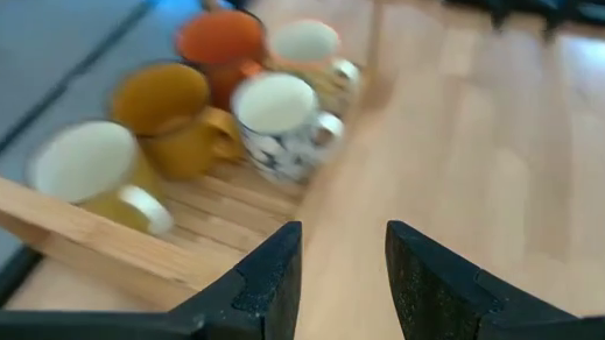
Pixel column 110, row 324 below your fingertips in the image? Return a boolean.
True.
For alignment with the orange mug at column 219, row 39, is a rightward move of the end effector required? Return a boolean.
false
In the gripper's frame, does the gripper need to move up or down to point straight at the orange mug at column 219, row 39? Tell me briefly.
You'd move up.
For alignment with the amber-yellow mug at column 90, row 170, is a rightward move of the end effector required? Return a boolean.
false
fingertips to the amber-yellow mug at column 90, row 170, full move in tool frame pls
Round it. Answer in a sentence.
It's 8 inches to the left, 2 inches down and 8 inches forward in the gripper's frame.
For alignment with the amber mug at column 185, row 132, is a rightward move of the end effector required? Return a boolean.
false
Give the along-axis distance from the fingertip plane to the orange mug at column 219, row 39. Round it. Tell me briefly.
17 inches along the approach axis.
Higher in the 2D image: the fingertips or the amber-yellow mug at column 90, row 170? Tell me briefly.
The amber-yellow mug at column 90, row 170 is higher in the 2D image.
